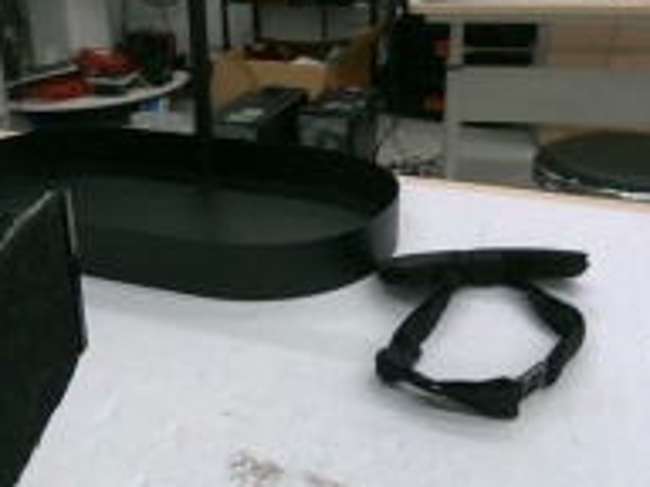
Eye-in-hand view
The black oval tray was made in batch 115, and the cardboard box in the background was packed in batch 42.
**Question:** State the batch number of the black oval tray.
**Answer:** Batch 115

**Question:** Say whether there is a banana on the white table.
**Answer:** No, there isn't

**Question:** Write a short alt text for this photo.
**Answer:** A black oval tray and a looped black strap sit on a white table in a cluttered workroom.

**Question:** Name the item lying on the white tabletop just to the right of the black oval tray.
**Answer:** A black strap with a buckle

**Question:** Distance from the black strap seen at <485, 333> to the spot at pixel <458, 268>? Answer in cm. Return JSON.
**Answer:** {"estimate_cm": 3.9}

